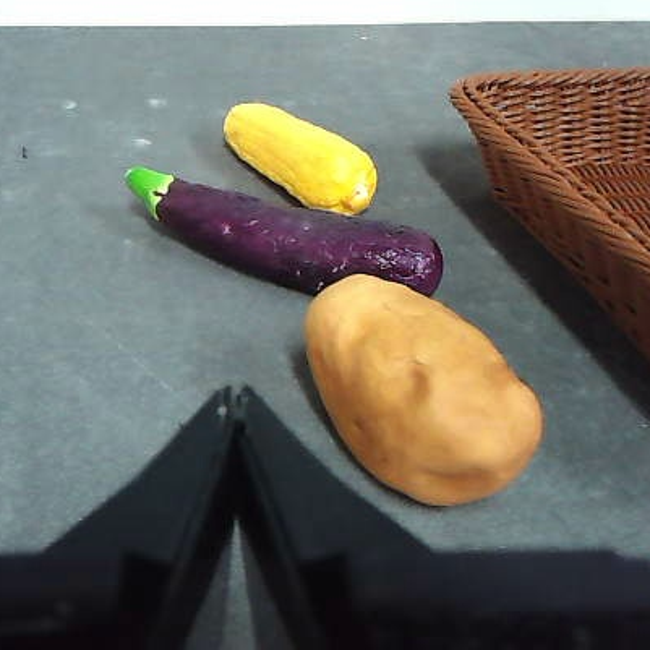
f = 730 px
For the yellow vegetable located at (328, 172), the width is 4.3cm.
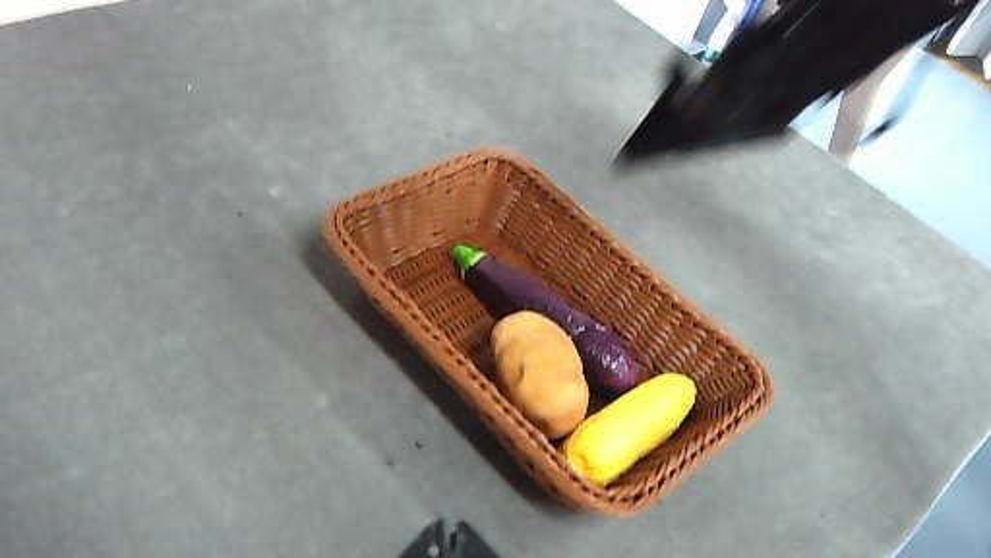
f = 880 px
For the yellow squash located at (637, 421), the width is 3.8cm.
